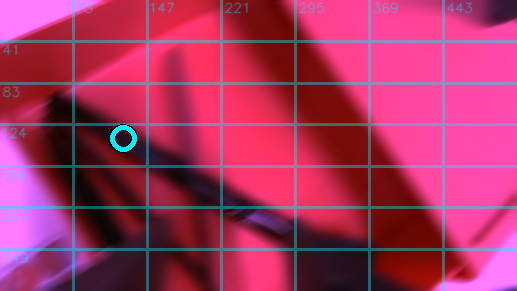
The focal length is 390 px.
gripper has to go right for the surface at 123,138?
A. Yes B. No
B. No
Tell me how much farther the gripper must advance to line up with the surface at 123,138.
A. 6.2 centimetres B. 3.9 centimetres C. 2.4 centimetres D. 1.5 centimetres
A. 6.2 centimetres
